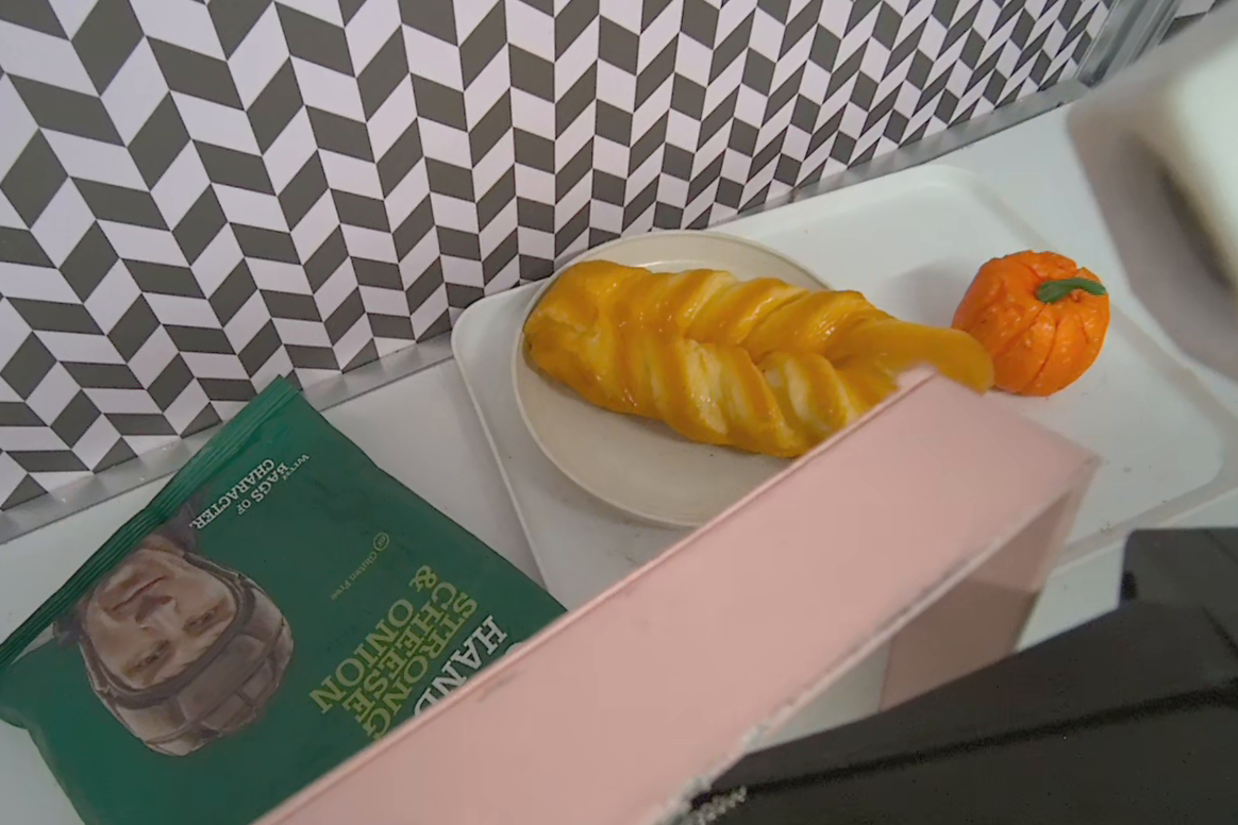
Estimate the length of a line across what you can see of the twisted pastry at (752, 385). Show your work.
Real span ≈ 8.7 cm
Edges: (743, 449), (769, 280)
Apparent span = √((769 − 743)² + (449 − 280)²) = 171 px
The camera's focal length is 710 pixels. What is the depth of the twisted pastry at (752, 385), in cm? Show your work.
Distance = focal length × real span ÷ apparent span = 710 × 8.7 ÷ 171 = 36.1 cm
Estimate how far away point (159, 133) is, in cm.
30.0
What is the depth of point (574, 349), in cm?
38.7
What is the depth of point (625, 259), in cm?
44.3
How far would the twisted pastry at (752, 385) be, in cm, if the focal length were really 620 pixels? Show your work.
Distance = focal length × real span ÷ apparent span = 620 × 8.7 ÷ 171 = 31.5 cm
